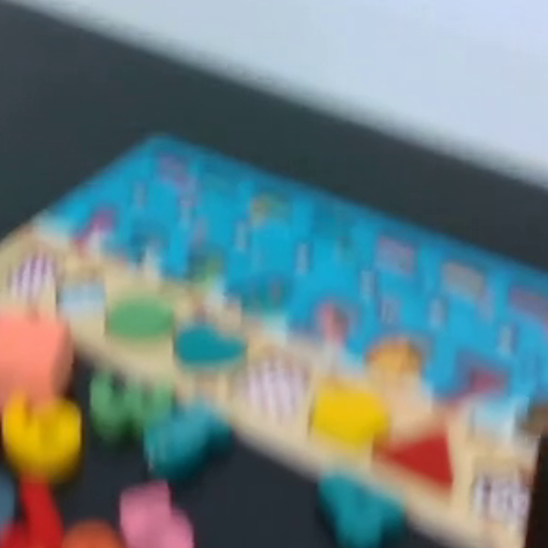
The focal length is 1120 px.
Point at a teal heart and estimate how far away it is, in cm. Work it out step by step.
Location: (202, 347)
Edges: (176, 346), (245, 346)
Apparent span = 245 - 176 = 69 px
True span ≈ 3.0 cm
Depth = focal length × true span / apparent span = 1120 × 3.0 / 69 = 48.7 cm
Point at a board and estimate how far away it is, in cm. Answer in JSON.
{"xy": [314, 297], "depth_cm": 51.4}
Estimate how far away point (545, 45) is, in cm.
57.2
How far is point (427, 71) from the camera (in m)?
0.620
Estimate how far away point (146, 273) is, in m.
0.528
